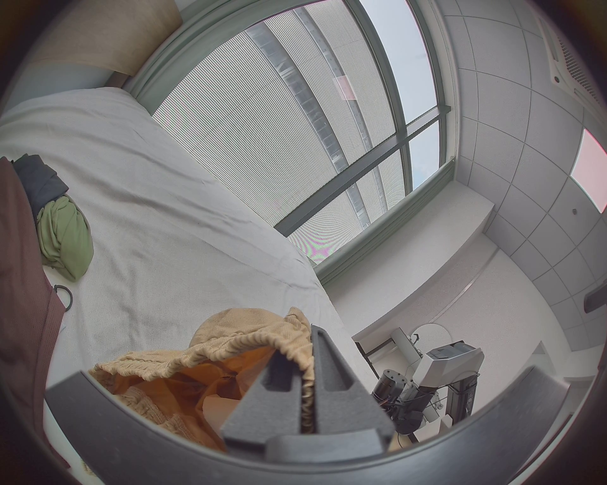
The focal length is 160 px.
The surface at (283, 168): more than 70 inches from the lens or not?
No
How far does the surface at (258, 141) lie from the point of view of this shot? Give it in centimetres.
102.9 centimetres
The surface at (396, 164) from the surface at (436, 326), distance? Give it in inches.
94.8 inches
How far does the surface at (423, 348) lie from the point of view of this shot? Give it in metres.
1.872 metres
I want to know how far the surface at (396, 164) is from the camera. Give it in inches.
63.0 inches
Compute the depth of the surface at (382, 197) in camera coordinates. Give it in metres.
1.801 metres
